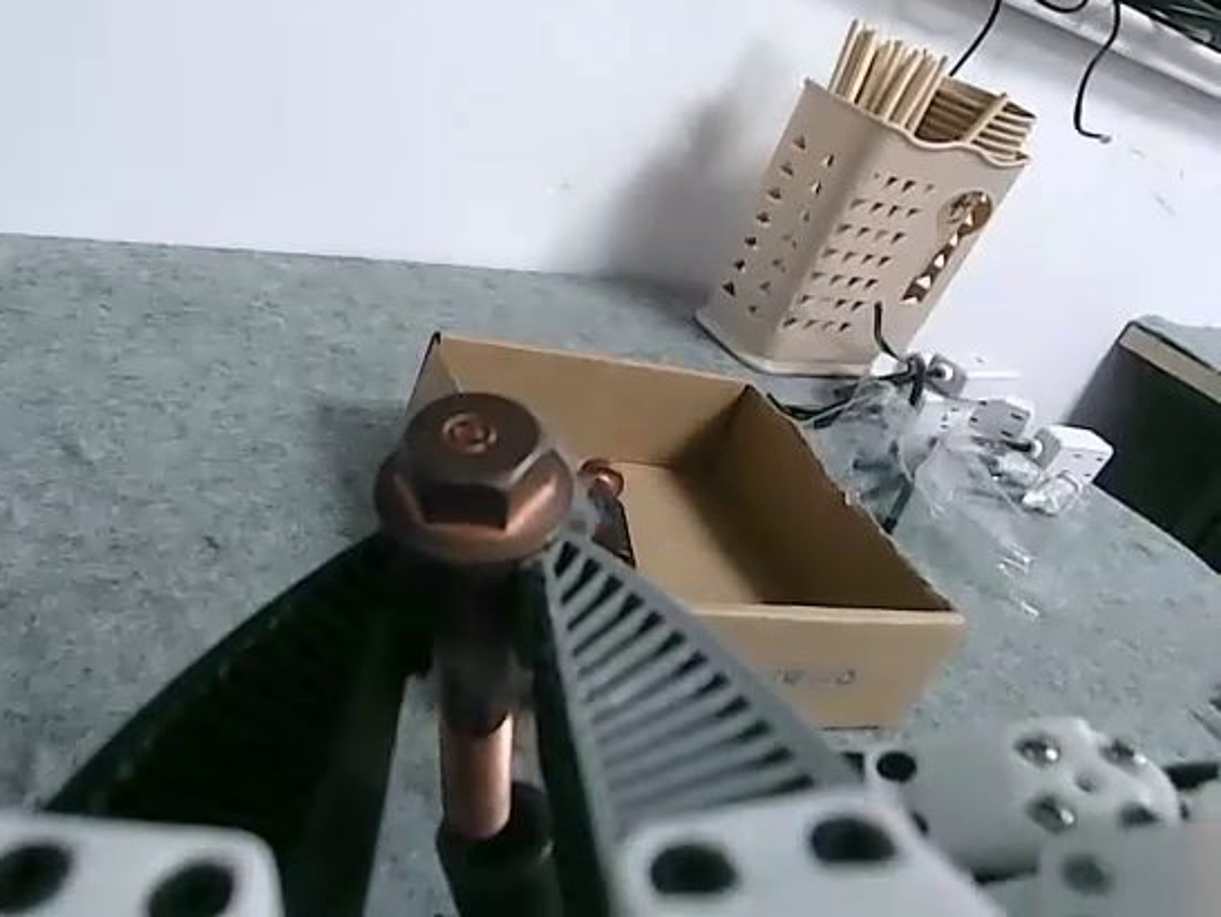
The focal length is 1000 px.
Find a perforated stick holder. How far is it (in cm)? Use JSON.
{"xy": [875, 213], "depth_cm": 58.4}
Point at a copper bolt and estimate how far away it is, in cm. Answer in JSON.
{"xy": [472, 481], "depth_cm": 10.8}
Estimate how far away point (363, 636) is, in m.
0.11
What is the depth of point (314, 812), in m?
0.09
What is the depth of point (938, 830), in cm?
12.4
